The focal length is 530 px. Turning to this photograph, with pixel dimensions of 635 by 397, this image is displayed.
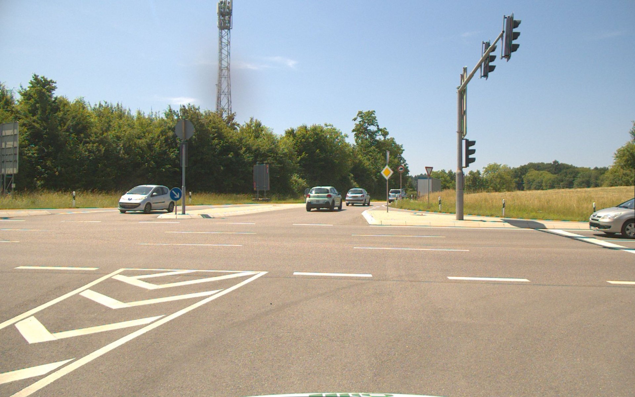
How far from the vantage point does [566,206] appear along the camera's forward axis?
32.9 metres

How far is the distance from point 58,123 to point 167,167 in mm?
11051

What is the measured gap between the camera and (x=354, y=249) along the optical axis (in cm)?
1385

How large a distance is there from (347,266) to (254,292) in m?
3.22

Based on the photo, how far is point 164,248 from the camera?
44.8 feet

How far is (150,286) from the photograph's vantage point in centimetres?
889

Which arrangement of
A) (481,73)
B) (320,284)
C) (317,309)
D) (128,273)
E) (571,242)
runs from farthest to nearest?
(481,73)
(571,242)
(128,273)
(320,284)
(317,309)

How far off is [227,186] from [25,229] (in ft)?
143

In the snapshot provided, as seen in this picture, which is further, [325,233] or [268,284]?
[325,233]

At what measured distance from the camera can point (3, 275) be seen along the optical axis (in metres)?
9.43

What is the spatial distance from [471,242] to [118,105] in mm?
55898

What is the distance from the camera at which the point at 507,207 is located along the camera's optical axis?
34.8 m

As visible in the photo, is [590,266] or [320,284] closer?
[320,284]

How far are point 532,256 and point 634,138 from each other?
77.8 metres

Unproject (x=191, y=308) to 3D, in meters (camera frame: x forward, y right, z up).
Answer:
(7.02, -1.72, -1.42)

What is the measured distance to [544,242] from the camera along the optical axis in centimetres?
1609

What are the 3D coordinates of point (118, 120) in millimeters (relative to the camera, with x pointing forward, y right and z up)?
(56876, -21710, 7576)

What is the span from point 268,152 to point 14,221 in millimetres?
50612

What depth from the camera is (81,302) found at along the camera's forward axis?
742 centimetres

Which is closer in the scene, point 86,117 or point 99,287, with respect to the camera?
point 99,287

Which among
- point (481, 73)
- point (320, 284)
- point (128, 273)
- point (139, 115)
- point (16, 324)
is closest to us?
point (16, 324)

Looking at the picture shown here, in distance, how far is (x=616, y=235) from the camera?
62.4ft

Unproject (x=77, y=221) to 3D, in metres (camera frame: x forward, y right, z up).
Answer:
(21.76, -9.99, -1.02)
